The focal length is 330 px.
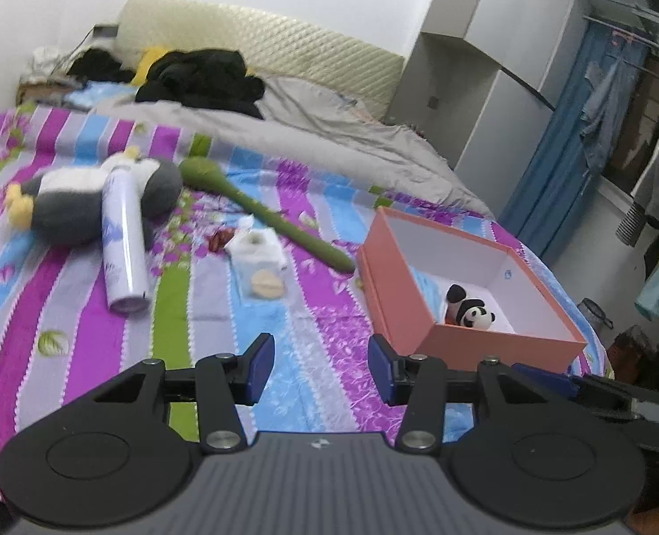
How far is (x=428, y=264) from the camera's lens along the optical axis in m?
0.67

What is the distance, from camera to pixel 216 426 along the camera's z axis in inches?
2.46

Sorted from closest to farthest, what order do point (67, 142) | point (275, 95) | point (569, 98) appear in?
1. point (67, 142)
2. point (275, 95)
3. point (569, 98)

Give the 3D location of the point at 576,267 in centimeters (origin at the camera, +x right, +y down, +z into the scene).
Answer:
(186.0, 0.1, 199.5)

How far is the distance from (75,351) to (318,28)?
207.1 cm

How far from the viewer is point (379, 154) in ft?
3.55

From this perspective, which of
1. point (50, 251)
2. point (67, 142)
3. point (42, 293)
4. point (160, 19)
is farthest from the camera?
point (160, 19)

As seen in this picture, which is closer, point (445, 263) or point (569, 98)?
point (445, 263)

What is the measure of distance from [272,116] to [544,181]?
2.17 metres

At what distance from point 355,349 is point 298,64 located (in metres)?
1.88

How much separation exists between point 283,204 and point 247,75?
0.73 metres

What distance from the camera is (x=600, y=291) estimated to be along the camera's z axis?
5.854 feet

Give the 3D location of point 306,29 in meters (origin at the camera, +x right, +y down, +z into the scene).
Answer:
(-0.128, -1.435, 1.625)

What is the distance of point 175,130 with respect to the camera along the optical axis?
67.5cm

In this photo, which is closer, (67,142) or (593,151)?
(67,142)

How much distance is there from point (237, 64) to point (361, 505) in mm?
1311

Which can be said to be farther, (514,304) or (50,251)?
(514,304)

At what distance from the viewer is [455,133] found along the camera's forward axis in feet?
6.67

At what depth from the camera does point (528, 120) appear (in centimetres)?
192.3

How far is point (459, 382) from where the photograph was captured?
90 millimetres

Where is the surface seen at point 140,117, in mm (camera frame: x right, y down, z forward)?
(-466, -372, 666)

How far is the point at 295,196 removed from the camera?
2.469 ft

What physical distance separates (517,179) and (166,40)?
2.65m
